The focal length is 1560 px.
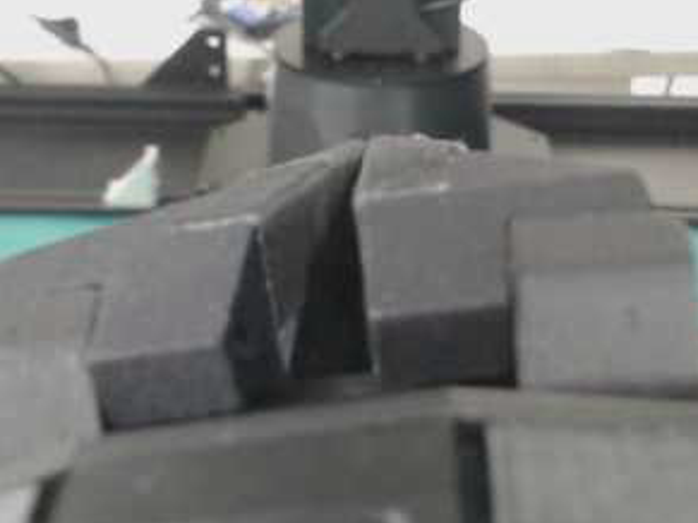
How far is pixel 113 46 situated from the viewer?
1.12 metres

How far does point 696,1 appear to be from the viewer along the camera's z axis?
1.14 meters

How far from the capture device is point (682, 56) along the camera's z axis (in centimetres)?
106.5

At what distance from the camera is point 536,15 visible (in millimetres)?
1138

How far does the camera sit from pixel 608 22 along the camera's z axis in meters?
1.11
